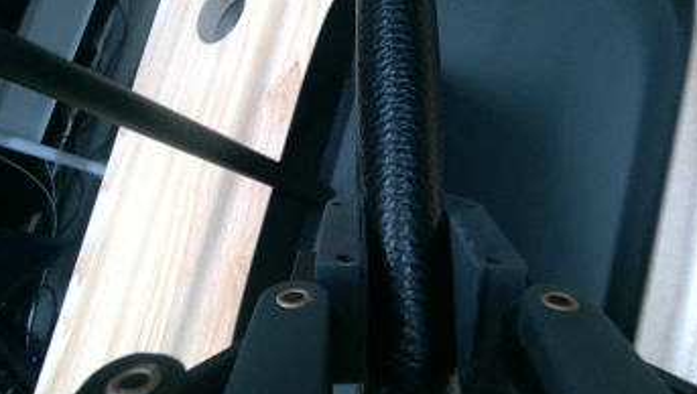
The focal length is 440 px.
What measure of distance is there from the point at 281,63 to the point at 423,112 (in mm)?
196

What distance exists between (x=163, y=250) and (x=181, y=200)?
0.036m

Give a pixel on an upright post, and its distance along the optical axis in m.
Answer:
(399, 135), 0.102 m

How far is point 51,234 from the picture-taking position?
162.7 cm

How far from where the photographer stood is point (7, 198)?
1.551 meters

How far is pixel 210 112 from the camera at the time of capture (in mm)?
306

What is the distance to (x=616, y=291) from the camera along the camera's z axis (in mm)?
155

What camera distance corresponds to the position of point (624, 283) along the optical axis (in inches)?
6.09

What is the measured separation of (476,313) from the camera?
0.256ft

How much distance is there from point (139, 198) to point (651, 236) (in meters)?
0.311

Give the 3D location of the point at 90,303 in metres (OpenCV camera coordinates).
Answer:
(-0.189, 0.079, 0.325)

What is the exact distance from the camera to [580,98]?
0.178 m

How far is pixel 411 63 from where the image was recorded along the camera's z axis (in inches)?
4.33

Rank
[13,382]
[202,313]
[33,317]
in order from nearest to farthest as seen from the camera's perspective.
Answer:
[202,313]
[13,382]
[33,317]

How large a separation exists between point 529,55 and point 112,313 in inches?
12.02

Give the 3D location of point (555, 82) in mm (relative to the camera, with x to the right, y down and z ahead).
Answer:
(88, -49, 185)

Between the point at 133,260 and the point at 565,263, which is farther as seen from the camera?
the point at 133,260

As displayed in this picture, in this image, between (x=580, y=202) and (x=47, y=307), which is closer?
(x=580, y=202)
